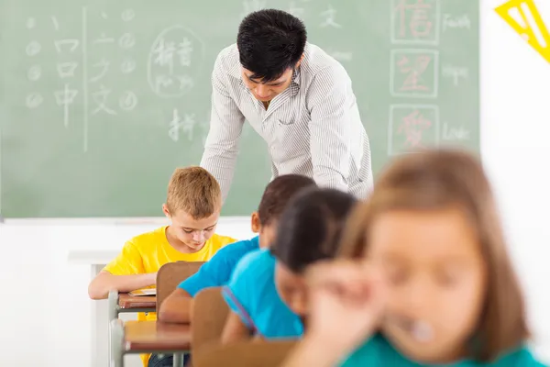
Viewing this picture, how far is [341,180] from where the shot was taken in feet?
9.10

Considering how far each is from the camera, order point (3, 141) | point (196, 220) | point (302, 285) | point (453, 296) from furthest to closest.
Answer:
point (3, 141)
point (196, 220)
point (302, 285)
point (453, 296)

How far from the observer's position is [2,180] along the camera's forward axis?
403 cm

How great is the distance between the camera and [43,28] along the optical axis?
4.06m

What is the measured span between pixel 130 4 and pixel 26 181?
1.06 metres

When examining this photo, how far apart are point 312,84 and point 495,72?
2.15 meters

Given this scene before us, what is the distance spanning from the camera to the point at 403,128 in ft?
14.6

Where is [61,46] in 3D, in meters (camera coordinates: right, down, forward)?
(-1.10, -0.70, 4.09)

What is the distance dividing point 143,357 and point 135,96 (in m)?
1.41

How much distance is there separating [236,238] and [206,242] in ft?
3.07

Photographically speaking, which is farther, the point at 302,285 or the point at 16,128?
the point at 16,128

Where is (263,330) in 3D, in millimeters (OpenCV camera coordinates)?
(-22, 287, 1552)

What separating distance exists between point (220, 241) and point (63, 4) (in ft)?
5.28

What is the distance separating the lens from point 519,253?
4.68 metres

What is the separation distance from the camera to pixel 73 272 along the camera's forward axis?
165 inches

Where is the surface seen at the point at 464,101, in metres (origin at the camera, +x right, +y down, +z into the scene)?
(1.08, -0.47, 4.55)

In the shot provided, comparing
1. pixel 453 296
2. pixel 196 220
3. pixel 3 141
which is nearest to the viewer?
pixel 453 296

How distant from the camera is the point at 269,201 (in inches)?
80.4

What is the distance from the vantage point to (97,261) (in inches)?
161

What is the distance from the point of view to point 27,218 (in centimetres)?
406

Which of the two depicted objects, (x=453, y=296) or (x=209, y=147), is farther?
(x=209, y=147)

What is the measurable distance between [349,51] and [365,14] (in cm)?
23
